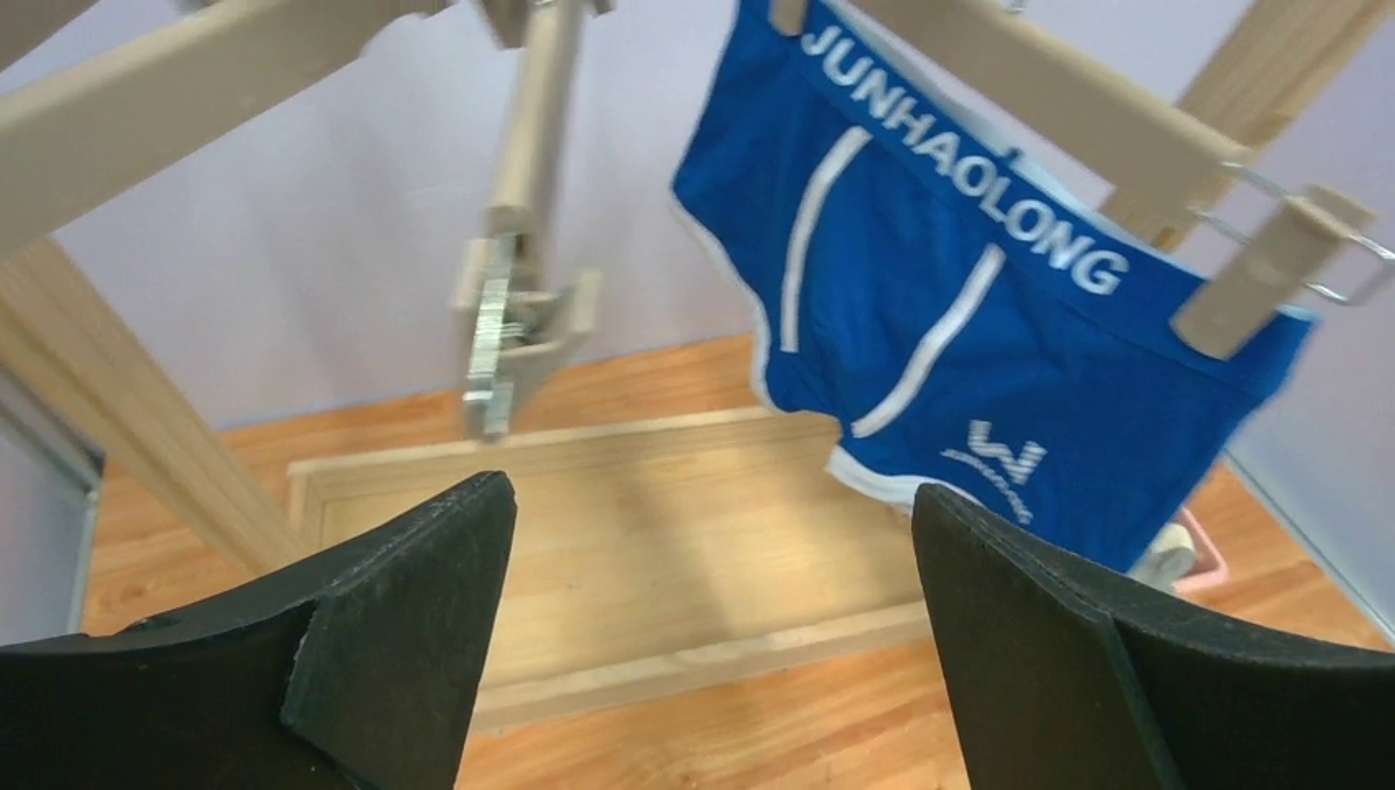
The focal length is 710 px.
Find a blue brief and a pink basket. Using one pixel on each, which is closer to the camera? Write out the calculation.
Blue brief: at (966, 305), depth ≈ 32.7 cm
Pink basket: at (1208, 575), depth ≈ 60.5 cm
Comparison: 32.7 < 60.5
Closer: blue brief
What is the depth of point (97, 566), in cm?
57.4
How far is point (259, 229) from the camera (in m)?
0.53
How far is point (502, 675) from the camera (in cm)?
55.8
